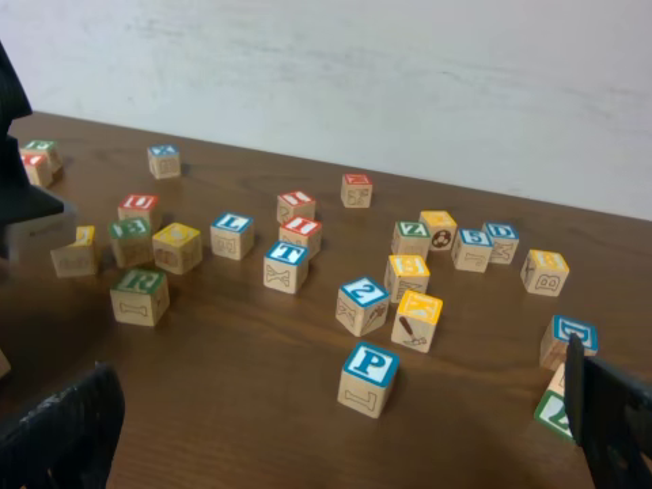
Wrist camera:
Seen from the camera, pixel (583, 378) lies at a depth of 8.9 centimetres.
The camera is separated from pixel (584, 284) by 43.0 centimetres.
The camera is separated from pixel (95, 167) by 54.9 centimetres.
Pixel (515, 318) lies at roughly 37.5 centimetres from the camera.
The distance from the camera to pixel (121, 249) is 37.7 centimetres.
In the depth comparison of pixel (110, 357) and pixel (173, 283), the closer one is pixel (110, 357).
